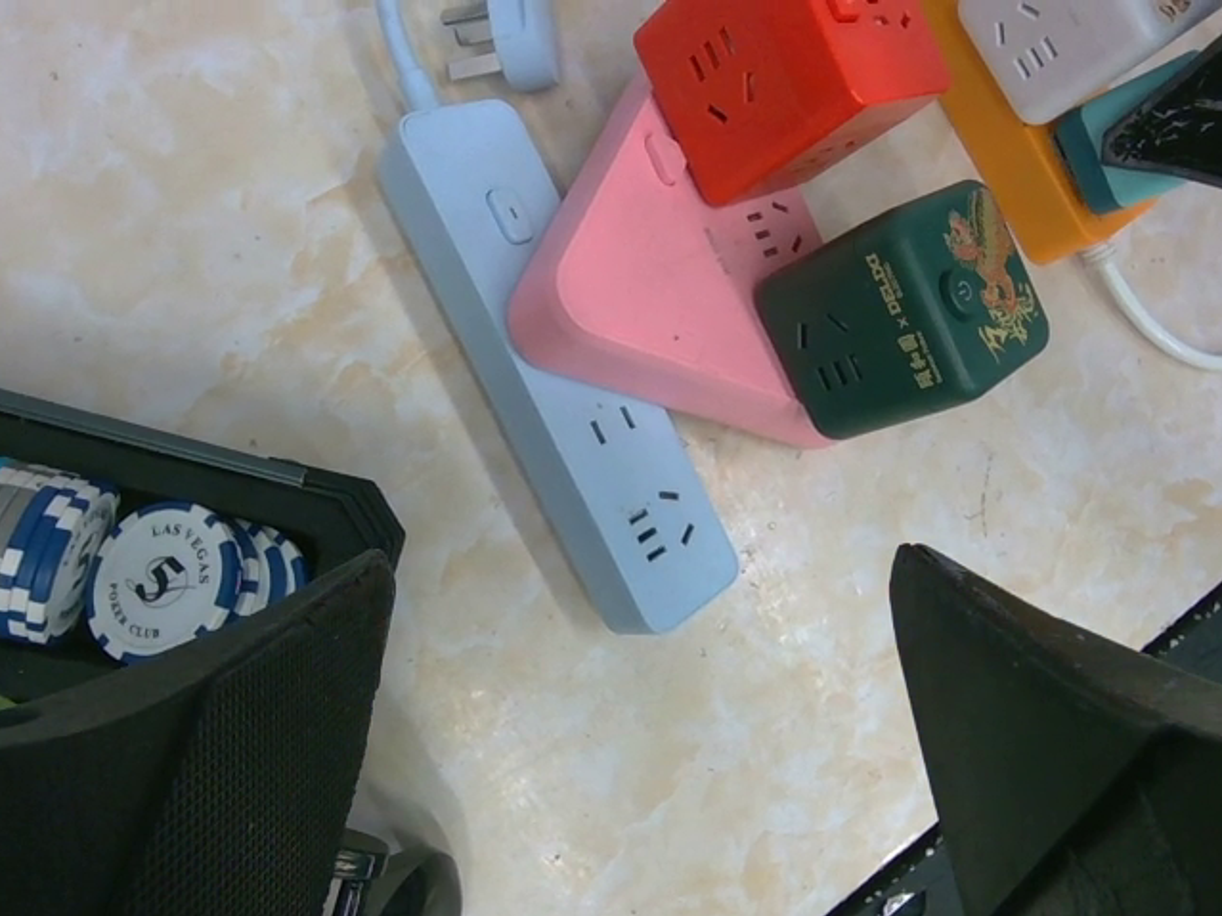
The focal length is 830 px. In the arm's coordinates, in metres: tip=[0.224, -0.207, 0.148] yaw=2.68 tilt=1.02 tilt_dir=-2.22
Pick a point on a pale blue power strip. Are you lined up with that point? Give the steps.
Pale blue power strip: pixel (473, 199)
Going straight down, the gripper lands at: (529, 564)
Offset right in the image ≈ -0.026 m
Offset up in the image ≈ 0.108 m
Image right, in the arm's axes = (cos(yaw), sin(yaw)) = (cos(2.68), sin(2.68)) = (-0.895, 0.445)
Image up, in the arm's axes = (-sin(yaw), cos(yaw)) = (-0.445, -0.895)
Move = offset right · image right + offset up · image up = -0.026 · (-0.895, 0.445) + 0.108 · (-0.445, -0.895) = (-0.025, -0.108) m
Goal = tip + move = (0.224, -0.207) + (-0.025, -0.108) = (0.199, -0.315) m
Distance to move = √((-0.025)² + (-0.108)²) = 0.111 m
Lined up (within 0.02 m)? 0.111 ≥ 0.02, so no
